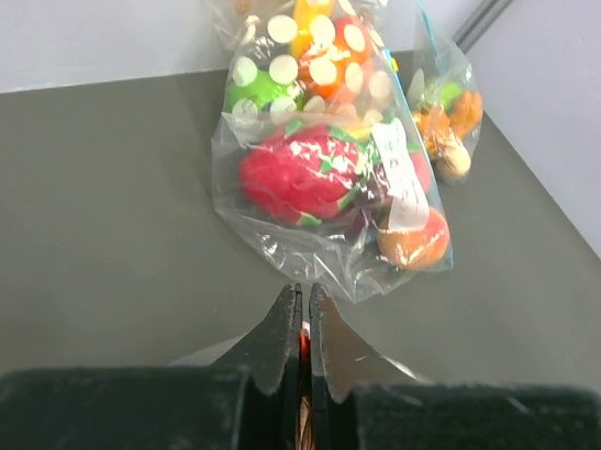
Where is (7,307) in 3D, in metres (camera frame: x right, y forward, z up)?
(-0.218, 0.315, -0.062)

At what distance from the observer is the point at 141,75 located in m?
0.473

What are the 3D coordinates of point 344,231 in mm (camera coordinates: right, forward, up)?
(44, 428, -6)

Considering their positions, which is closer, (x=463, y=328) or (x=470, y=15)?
(x=463, y=328)

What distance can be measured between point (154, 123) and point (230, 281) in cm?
18.9

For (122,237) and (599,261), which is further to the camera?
(599,261)

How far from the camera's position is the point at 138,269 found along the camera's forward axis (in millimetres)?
370

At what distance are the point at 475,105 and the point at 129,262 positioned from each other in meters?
0.473

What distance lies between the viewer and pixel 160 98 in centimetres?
47.2

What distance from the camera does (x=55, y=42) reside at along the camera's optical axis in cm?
38.8

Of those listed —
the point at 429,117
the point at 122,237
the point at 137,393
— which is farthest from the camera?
the point at 429,117

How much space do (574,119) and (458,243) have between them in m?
0.346

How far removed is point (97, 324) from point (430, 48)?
0.497 m

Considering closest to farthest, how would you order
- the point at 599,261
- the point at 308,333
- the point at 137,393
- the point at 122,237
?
the point at 137,393
the point at 308,333
the point at 122,237
the point at 599,261

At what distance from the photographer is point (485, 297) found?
52.5 centimetres

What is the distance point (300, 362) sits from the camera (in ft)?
0.308

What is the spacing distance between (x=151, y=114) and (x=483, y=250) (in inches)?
17.48

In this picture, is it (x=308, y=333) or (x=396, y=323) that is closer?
(x=308, y=333)

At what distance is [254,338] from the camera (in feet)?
0.314

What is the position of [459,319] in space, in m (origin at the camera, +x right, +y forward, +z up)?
(0.184, 0.490, -0.110)

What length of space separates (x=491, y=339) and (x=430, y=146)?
0.254 metres

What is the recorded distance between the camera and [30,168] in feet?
1.228

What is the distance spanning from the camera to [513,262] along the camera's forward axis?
22.92 inches
